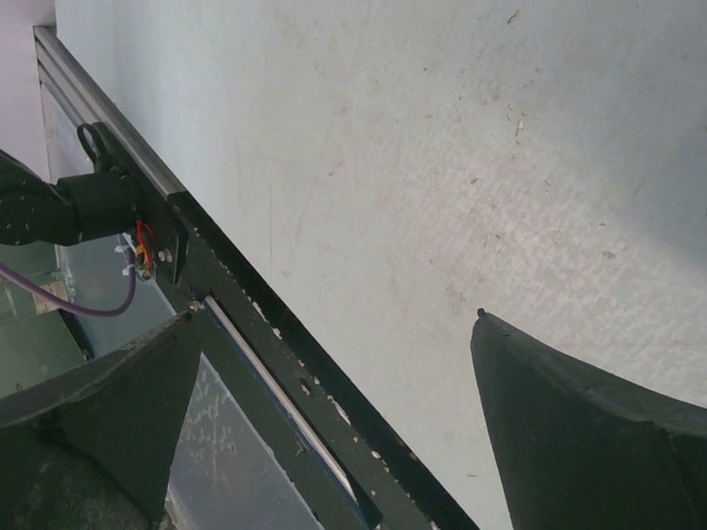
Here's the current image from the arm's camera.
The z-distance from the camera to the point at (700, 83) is 0.143 m.
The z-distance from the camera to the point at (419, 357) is 0.258 m.
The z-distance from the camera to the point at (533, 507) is 0.103 m.
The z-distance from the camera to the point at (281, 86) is 0.279 m.
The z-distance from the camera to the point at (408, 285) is 0.249 m.
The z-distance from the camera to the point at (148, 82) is 0.401 m.
